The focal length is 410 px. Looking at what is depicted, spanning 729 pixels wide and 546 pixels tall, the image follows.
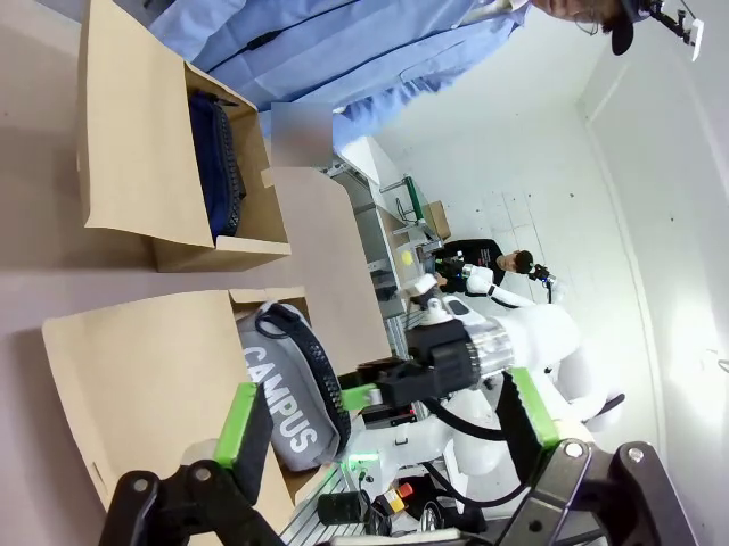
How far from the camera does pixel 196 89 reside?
1.532 feet

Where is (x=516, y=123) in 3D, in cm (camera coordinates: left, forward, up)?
(-134.4, 330.7, 137.6)

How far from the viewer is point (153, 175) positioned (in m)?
0.306

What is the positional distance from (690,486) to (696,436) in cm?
54.2

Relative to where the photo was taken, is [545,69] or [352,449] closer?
[352,449]

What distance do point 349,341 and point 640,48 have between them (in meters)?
2.821

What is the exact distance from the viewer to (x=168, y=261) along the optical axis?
41.8cm

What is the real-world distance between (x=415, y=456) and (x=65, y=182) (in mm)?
976

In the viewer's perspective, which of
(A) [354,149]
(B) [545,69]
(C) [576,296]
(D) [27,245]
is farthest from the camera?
(C) [576,296]

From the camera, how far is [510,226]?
10.844ft

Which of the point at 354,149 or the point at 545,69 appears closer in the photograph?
the point at 354,149

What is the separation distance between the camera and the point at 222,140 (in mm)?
463

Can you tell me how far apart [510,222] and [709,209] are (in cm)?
167.0

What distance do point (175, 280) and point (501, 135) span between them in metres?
3.452

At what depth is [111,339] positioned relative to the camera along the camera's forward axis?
26.5 centimetres

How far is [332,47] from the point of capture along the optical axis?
0.649 meters

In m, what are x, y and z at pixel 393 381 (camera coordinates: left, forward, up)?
(-0.031, 0.433, -0.110)

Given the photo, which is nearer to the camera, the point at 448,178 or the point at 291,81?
the point at 291,81

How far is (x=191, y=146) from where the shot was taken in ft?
1.303

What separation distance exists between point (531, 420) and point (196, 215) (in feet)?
1.181

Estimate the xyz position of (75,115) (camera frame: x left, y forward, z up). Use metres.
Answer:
(0.306, 0.337, 0.174)

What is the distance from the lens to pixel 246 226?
59.1 cm

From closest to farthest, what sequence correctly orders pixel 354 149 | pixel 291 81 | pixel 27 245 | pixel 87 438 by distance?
1. pixel 87 438
2. pixel 27 245
3. pixel 291 81
4. pixel 354 149
